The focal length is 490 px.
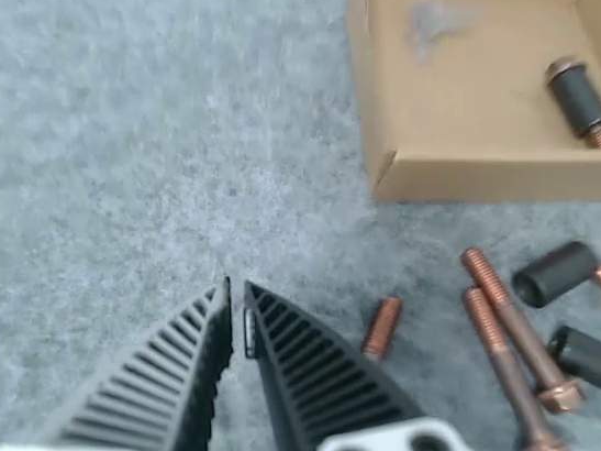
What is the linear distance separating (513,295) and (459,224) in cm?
3.7

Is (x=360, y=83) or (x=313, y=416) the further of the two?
(x=360, y=83)

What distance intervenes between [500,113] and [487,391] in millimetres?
138

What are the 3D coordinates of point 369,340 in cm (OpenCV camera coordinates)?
(2.7, 4.6, 19.8)

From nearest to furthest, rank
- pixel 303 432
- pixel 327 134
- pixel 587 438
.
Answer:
pixel 303 432 < pixel 587 438 < pixel 327 134

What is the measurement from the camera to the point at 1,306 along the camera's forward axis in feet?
0.656

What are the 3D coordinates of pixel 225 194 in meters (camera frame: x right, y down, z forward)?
(-0.034, -0.014, 0.227)

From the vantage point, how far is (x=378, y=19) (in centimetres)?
27.8

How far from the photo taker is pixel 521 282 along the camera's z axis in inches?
8.46

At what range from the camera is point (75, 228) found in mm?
216

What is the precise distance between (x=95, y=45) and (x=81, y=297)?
14.1cm

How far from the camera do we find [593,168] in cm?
20.3

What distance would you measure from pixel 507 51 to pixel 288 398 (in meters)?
0.251

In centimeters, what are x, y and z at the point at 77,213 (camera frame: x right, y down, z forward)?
(-9.9, -0.5, 21.9)

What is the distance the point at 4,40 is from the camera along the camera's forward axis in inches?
10.35

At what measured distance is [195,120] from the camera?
0.802 feet

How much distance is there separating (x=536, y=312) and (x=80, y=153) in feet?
0.709

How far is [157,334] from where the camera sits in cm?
10.1

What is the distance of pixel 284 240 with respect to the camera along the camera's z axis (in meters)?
0.219

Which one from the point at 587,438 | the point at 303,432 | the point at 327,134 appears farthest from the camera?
the point at 327,134

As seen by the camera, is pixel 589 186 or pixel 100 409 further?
pixel 589 186

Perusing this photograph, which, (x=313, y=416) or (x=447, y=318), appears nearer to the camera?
(x=313, y=416)
